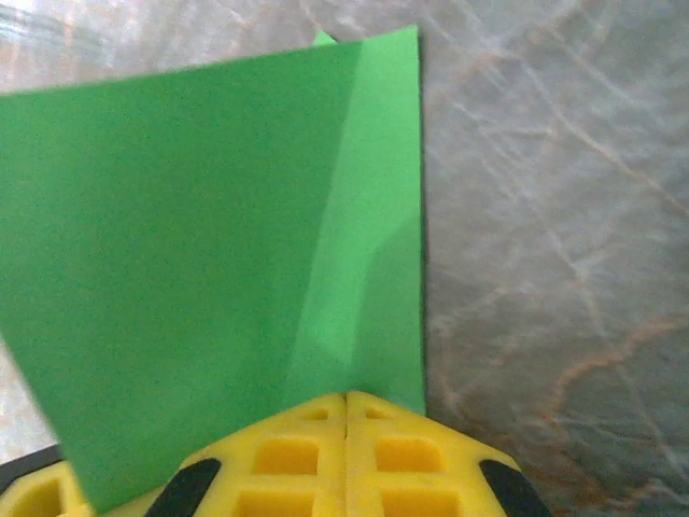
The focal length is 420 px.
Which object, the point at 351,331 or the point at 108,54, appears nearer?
the point at 351,331

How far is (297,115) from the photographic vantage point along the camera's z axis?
8.5cm

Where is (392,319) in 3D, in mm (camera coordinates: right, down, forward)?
(9, 13, 88)

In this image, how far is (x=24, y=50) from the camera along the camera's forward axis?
28.4cm

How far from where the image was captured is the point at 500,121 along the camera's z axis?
2.85 inches

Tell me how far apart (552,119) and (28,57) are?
1.124 ft

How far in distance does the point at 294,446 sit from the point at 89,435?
0.123 ft

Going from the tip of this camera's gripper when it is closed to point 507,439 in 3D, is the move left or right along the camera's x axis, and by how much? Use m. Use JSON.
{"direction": "right", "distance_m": 0.028}

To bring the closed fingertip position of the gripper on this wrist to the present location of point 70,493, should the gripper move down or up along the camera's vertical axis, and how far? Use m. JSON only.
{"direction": "down", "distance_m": 0.023}

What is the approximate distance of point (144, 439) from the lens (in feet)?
0.271

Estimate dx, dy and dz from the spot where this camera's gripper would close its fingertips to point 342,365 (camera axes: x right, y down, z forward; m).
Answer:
(-0.002, -0.010, 0.004)

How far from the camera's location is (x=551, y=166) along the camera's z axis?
6.7 cm

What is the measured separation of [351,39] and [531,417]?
8.4 cm

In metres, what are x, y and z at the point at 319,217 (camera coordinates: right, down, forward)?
(-0.007, -0.009, 0.097)

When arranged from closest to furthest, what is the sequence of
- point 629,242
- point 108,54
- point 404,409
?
point 629,242 < point 404,409 < point 108,54

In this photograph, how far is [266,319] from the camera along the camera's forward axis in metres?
0.098

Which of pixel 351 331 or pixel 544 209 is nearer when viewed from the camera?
pixel 544 209

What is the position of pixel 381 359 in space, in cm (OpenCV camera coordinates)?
(0.7, 2.2, 9.1)

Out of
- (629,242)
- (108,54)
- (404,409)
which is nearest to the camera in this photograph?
(629,242)

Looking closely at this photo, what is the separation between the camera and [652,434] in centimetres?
6.0

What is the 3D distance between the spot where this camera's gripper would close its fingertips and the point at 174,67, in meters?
0.130

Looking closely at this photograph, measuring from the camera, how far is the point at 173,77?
0.225ft

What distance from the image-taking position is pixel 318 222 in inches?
3.83

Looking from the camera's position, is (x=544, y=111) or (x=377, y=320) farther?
(x=377, y=320)

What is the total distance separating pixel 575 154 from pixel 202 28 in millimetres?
121

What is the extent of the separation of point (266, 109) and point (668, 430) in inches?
3.28

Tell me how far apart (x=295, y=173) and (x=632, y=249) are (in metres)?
0.062
